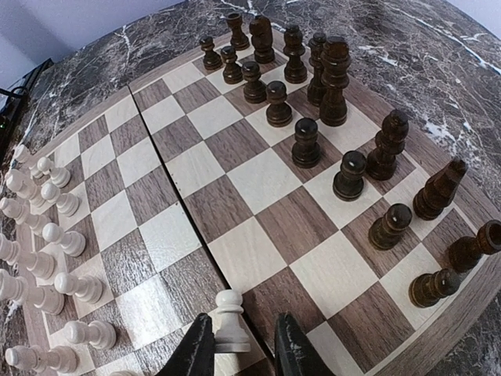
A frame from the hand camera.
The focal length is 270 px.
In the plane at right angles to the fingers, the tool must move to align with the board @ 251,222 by 0.4 cm right and 1.5 cm up.
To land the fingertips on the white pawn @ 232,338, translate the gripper 0.5 cm left, 0.3 cm down and 0.4 cm back.
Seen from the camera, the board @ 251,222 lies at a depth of 13.2 cm.
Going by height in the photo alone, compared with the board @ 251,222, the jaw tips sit lower.
